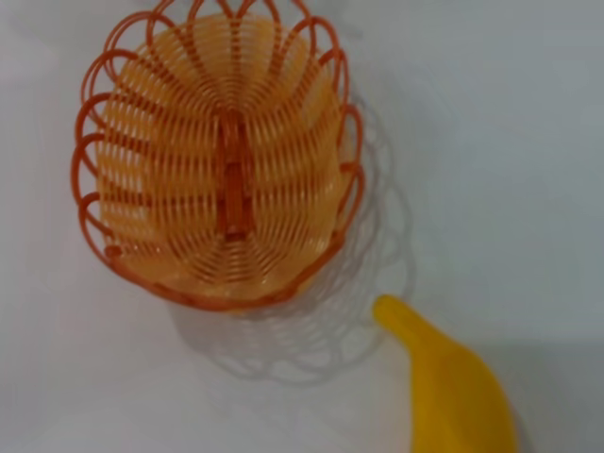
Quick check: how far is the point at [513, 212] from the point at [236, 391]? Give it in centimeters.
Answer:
My estimate is 14.5 centimeters.
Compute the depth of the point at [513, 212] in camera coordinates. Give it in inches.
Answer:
10.2 inches, roughly.
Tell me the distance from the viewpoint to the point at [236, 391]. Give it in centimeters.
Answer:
Close to 23.3 centimeters.
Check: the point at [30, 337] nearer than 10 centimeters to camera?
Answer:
No
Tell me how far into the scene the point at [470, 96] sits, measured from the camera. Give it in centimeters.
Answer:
I'd say 29.9 centimeters.
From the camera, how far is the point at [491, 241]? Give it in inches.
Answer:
Roughly 10.0 inches.
